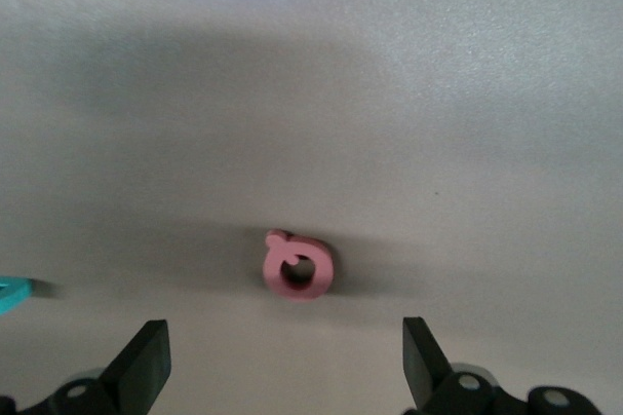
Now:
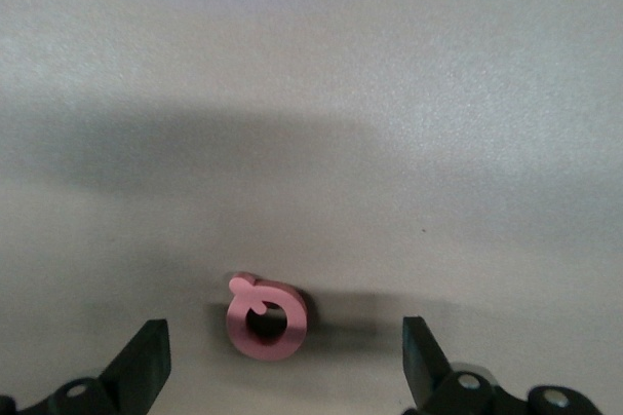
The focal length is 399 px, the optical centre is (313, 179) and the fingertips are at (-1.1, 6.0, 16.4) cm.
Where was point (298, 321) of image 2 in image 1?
[325, 270]
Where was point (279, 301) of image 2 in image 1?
[309, 254]
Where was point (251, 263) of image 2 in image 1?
[278, 211]
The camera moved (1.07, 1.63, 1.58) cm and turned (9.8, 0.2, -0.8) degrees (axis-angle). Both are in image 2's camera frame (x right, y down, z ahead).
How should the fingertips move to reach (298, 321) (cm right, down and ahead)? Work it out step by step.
Match in image 1: (325, 270)
Lens distortion: small
Corrected for the turn = (325, 270) rotated by (-9.8, -0.2, 0.8) degrees = (322, 346)
Parallax in y = 346 - 321 = 25 px
Pixels from centre = 346 - 179 = 167 px
Depth = (focal length × move down - pixels from centre × move ahead) / parallax = (399 × 1.63 - 167 × 1.58) / 25 = (650.37 - 263.86) / 25 = 386.51 / 25 = 15.5 cm
Right of the camera = (x - centre x) × depth / focal length = (298 - 313) × 15.5 / 399 = -0.6 cm
Down from the camera = (y - centre y) × depth / focal length = (321 - 179) × 15.5 / 399 = 5.5 cm
From the fingertips = (right, down, depth) - fingertips = (-0.6, 5.5, 15.5) - (-1.1, 6.0, 16.4) = (0.5, -0.5, -0.9) cm
Between the fingers? yes
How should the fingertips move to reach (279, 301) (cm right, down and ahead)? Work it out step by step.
Match in image 1: (309, 254)
Lens distortion: small
Corrected for the turn = (309, 254) rotated by (-9.8, -0.2, 0.8) degrees = (306, 328)
Parallax in x = 306 - 279 = 27 px
Pixels from centre = 306 - 313 = -7 px
Depth = (focal length × move right - pixels from centre × move ahead) / parallax = (399 × 1.07 - (-7) × 1.58) / 27 = (426.93 - (-11.06)) / 27 = 437.99 / 27 = 16.2 cm
Right of the camera = (x - centre x) × depth / focal length = (279 - 313) × 16.2 / 399 = -1.4 cm
Down from the camera = (y - centre y) × depth / focal length = (301 - 179) × 16.2 / 399 = 5.0 cm
From the fingertips = (right, down, depth) - fingertips = (-1.4, 5.0, 16.2) - (-1.1, 6.0, 16.4) = (-0.3, -1.0, -0.2) cm
Between the fingers? maybe
